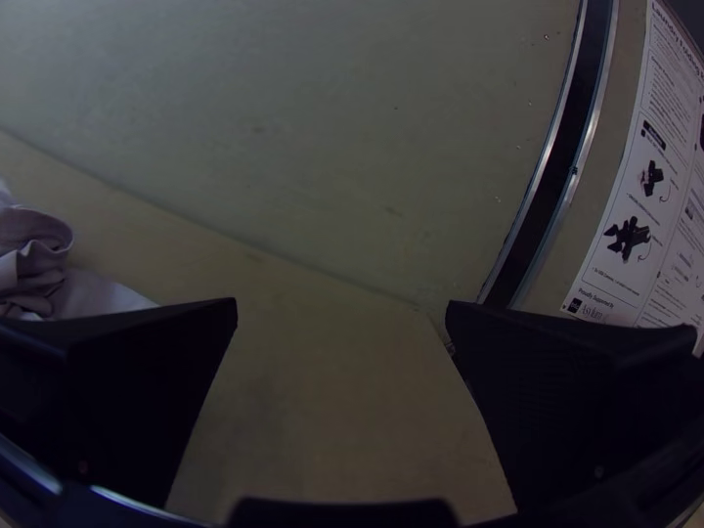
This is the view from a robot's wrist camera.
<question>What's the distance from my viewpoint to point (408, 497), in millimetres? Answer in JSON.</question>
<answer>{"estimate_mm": 210}</answer>
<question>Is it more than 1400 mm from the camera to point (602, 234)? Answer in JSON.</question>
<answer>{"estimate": false}</answer>
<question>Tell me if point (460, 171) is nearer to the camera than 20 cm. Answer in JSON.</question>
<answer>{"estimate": false}</answer>
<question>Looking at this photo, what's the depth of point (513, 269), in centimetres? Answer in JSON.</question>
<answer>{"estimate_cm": 61.4}</answer>
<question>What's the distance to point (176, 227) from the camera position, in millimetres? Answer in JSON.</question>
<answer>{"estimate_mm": 468}</answer>
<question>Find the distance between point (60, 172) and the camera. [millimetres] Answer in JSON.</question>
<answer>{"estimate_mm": 409}</answer>
